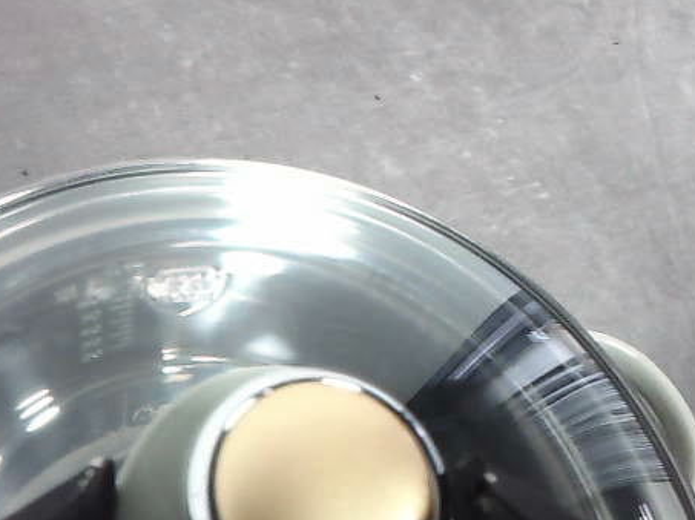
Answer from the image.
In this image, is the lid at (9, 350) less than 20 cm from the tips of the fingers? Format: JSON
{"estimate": true}
